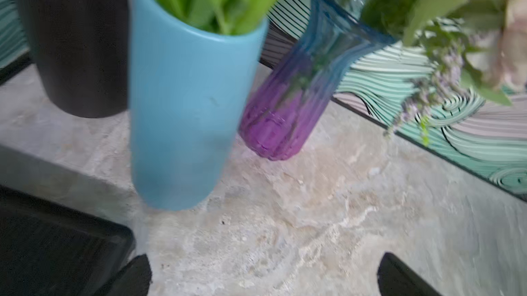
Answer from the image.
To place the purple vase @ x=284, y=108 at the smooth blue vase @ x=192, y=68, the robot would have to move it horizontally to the left in the image.
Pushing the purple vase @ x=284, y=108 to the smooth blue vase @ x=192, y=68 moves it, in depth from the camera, closer
